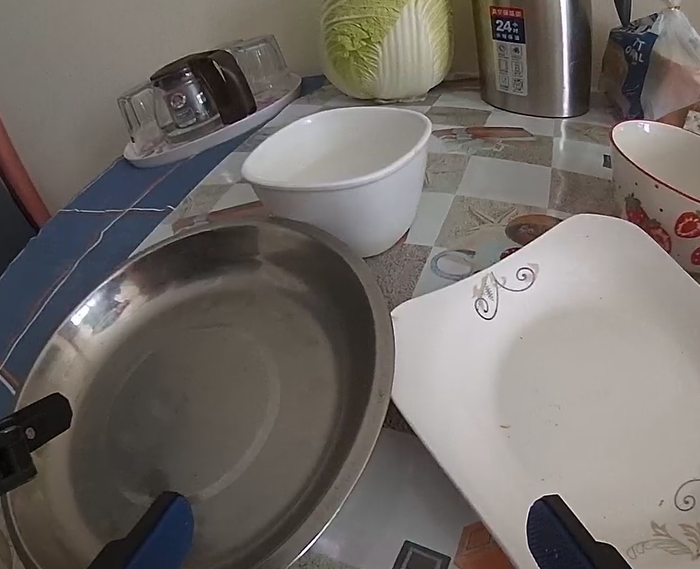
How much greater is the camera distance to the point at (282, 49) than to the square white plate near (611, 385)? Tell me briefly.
Estimated 443 millimeters.
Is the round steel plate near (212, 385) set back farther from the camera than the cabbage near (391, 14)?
no
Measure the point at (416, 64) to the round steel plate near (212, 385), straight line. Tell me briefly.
Around 374 millimeters, point to point.
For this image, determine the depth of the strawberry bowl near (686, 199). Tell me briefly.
It's 166 millimeters away.
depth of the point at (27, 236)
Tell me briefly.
It's about 1118 millimeters away.
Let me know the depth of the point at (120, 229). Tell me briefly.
The depth is 387 millimeters.
